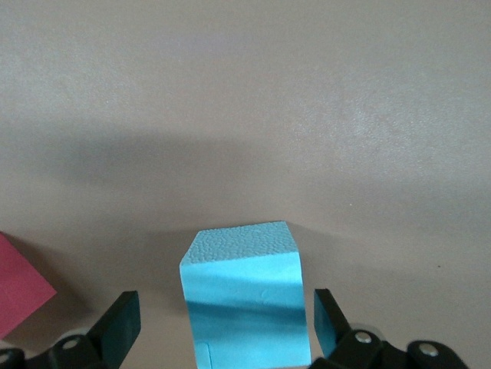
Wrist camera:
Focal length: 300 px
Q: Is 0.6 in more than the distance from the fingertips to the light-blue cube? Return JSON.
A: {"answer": false}
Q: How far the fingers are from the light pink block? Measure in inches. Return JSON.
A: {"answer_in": 5.5}
